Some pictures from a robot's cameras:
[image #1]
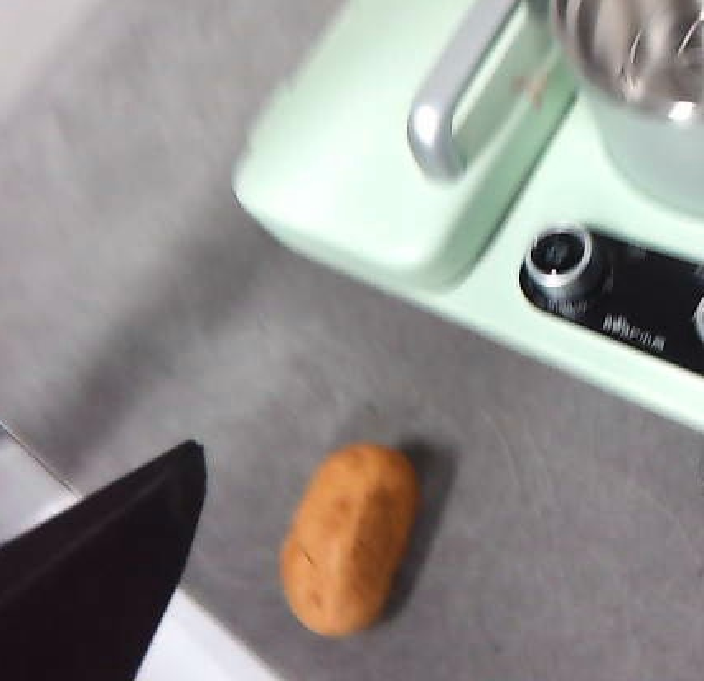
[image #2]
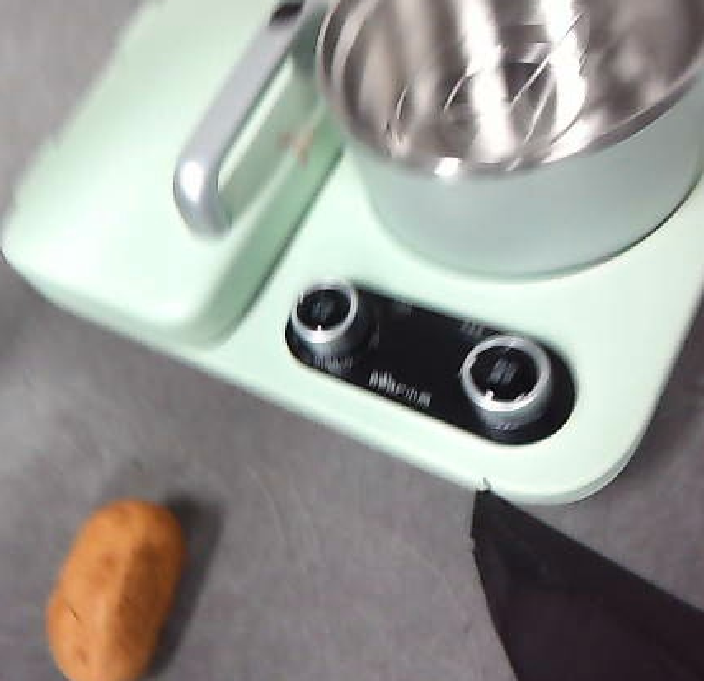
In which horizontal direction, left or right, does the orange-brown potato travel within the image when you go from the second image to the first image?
right
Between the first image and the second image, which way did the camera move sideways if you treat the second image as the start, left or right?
left
